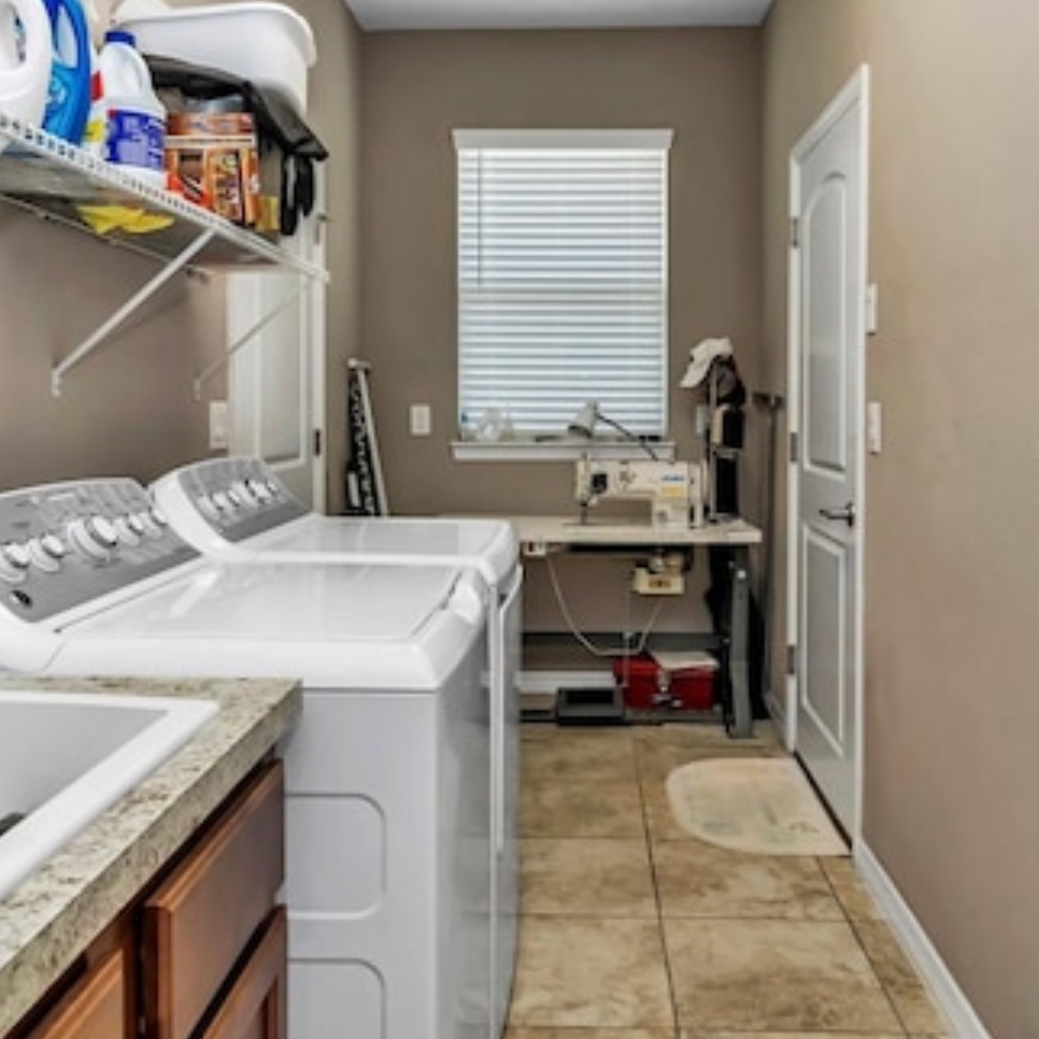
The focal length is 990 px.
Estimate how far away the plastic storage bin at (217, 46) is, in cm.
178.1
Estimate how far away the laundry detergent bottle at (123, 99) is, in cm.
138.7
